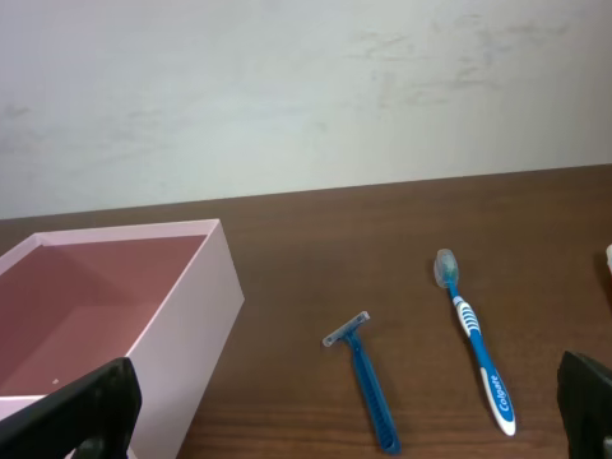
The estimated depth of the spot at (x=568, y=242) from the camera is 40.8cm.
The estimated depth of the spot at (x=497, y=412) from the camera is 25.3cm.
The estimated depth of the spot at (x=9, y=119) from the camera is 66.5cm.
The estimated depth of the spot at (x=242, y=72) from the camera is 57.7cm.
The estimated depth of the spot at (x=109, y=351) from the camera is 38.9cm.
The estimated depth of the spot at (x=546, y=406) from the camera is 25.9cm.
